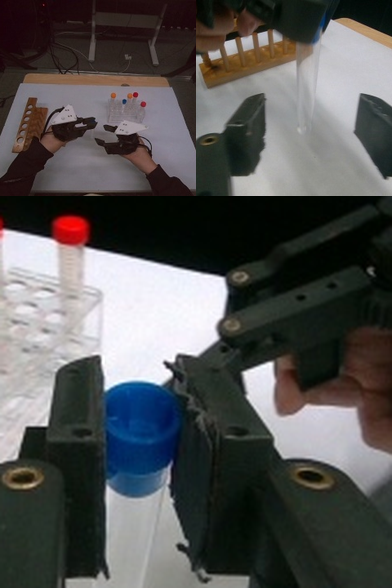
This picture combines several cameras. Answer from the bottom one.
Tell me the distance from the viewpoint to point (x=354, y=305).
17.8 cm

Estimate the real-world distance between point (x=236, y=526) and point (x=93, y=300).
28.5 cm

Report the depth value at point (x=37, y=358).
28.6 cm

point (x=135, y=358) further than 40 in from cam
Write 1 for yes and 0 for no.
0

